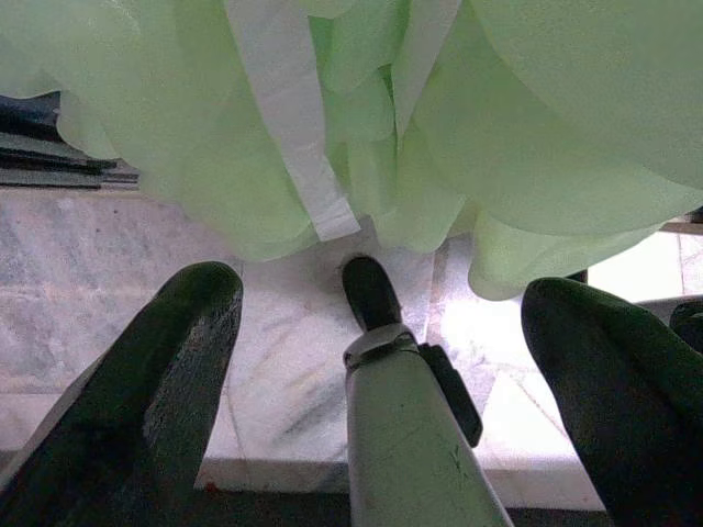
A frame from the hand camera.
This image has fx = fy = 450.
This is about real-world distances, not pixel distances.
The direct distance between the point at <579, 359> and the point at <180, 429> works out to 7.0 cm.
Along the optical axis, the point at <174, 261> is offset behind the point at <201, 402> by 56.4 cm.
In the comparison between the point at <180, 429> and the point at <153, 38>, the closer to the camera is the point at <180, 429>.
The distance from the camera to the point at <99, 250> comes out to 65.4 cm.
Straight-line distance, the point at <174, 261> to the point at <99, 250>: 11.7 cm.
